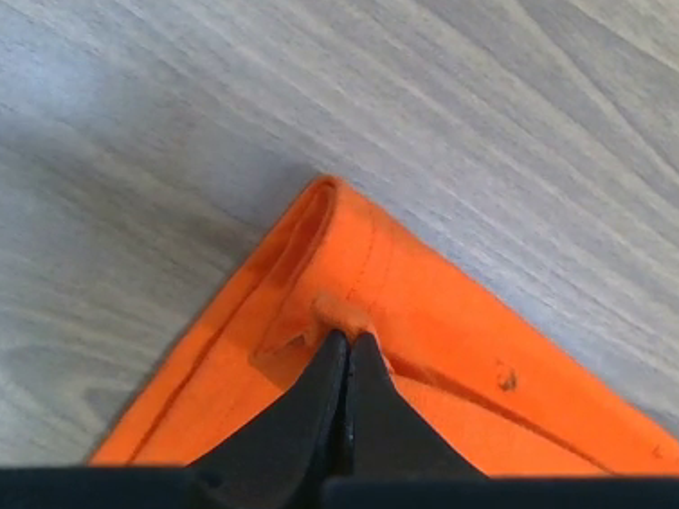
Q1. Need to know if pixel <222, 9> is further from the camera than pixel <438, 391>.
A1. No

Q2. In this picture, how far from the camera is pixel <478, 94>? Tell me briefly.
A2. Estimated at 21.4 centimetres.

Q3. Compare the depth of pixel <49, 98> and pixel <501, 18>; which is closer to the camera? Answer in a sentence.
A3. Pixel <49, 98> is closer to the camera.

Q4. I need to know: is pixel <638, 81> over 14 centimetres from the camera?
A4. Yes

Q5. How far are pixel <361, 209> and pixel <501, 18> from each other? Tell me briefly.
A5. Close to 7.5 centimetres.

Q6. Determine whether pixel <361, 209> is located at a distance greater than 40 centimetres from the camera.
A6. No

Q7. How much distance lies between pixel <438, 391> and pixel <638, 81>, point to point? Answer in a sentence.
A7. It comes to 12.2 centimetres.

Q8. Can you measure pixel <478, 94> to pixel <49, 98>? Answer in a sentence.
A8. I'd say 12.0 centimetres.

